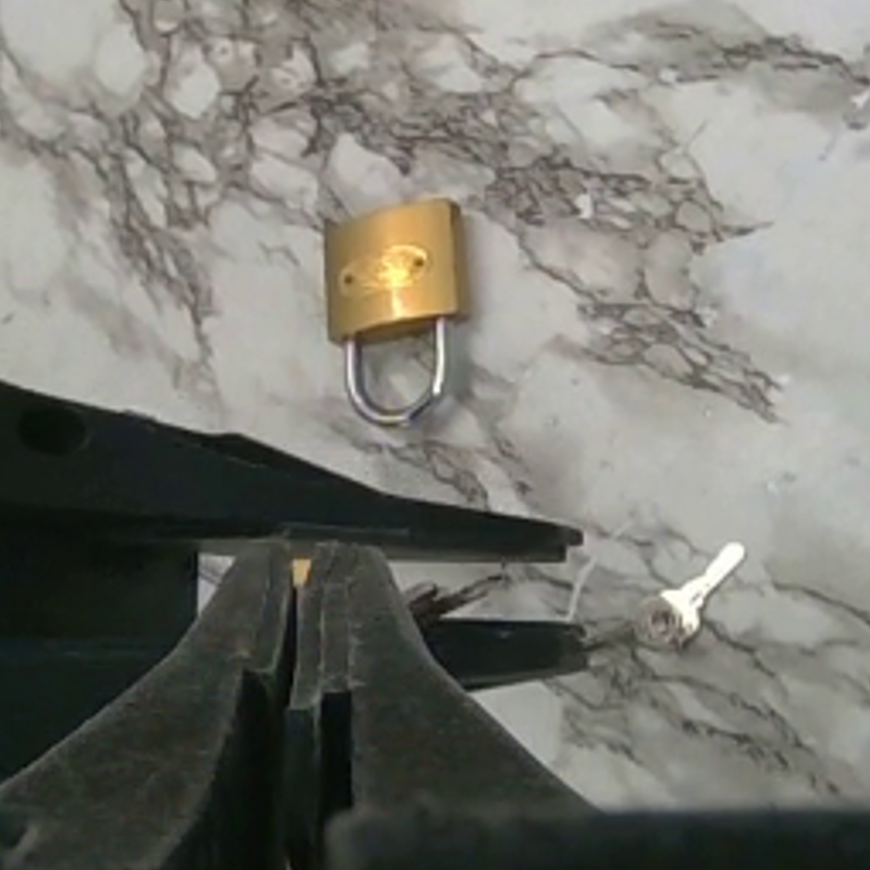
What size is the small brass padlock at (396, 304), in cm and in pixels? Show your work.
Real size ≈ 7.0 cm
Opposite edges: (389, 209), (405, 423)
Size in the image = √((405 − 389)² + (423 − 209)²) = 215 px
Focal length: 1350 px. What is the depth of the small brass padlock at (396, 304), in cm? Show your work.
Distance from the camera = focal length × real size / size in the image = 1350 × 7.0 / 215 = 44.0 cm
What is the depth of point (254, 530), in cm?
19.7
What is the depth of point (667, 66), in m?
0.418
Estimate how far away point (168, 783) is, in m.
0.082
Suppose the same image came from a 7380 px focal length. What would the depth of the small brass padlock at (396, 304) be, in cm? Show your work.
Distance from the camera = focal length × real size / size in the image = 7380 × 7.0 / 215 = 240.3 cm
